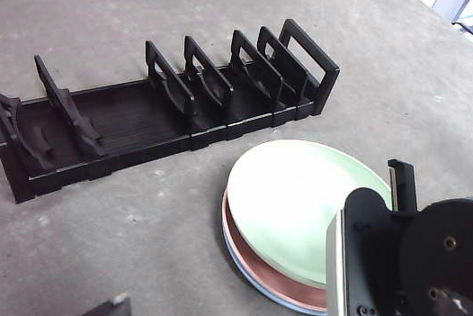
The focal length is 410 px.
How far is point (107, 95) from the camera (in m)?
0.492
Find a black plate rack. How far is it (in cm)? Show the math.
Pixel: (126, 124)
Opposite edges: (147, 41), (180, 152)
Span in pixels = √((180 − 147)² + (152 − 41)²) = 116 px
Real span ≈ 13.3 cm
Depth = focal length × real span / span in pixels = 410 × 13.3 / 116 = 47.0 cm
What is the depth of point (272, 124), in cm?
55.9
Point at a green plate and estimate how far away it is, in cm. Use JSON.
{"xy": [296, 206], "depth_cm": 45.0}
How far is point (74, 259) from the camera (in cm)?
37.5
